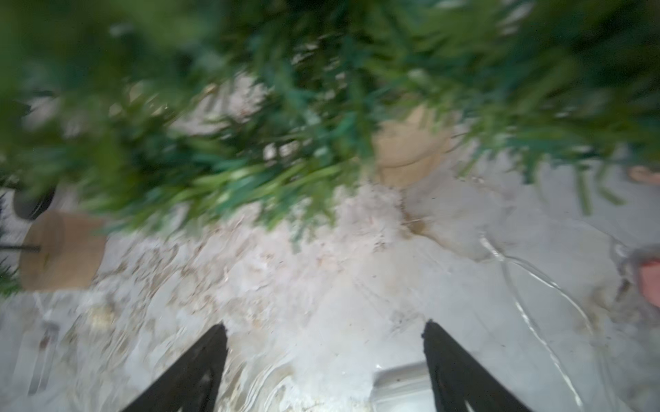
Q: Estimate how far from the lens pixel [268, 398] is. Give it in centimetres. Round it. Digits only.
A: 22
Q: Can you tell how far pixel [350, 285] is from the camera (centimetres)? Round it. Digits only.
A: 22
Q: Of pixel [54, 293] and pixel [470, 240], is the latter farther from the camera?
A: No.
